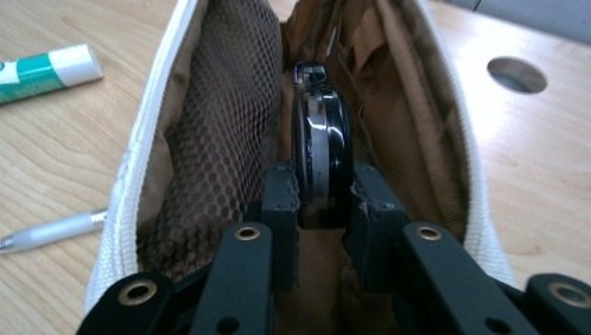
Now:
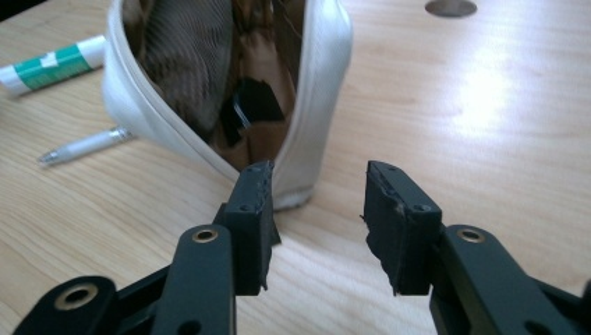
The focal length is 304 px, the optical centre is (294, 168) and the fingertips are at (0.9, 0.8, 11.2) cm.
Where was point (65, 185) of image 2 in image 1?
[21, 295]
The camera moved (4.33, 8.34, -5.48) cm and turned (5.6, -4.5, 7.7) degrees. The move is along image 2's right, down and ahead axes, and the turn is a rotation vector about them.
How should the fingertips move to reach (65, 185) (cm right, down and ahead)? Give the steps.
Match in image 1: (21, 295)
Lens distortion: small
Without the rotation = (21, 295) rotated by (-5.6, 4.5, -7.7) degrees = (70, 356)
Disparity in y = 356 - 185 = 171 px
Pixels from centre = 356 - 168 = 188 px
Depth = (focal length * move down - pixels from centre * move ahead) / disparity = (304 * 8.34 - 188 * (-5.48)) / 171 = (2535.36 - (-1030.24)) / 171 = 3565.6 / 171 = 20.9 cm
Right of the camera ≈ -15.9 cm
Down from the camera ≈ 1.2 cm
Offset = (right, down, depth) - fingertips = (-15.9, 1.2, 20.9) - (0.9, 0.8, 11.2) = (-16.8, 0.4, 9.7) cm
Would closing now pinch that exact spot? no
